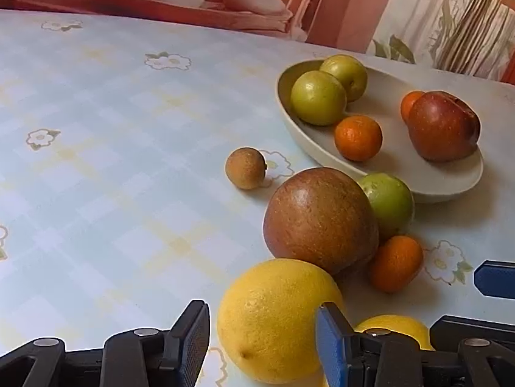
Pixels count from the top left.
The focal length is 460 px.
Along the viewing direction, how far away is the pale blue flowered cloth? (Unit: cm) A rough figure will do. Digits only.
28
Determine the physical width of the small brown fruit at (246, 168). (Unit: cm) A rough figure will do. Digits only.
3
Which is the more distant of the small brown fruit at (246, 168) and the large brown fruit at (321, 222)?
small brown fruit
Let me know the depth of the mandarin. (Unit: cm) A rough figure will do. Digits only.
25
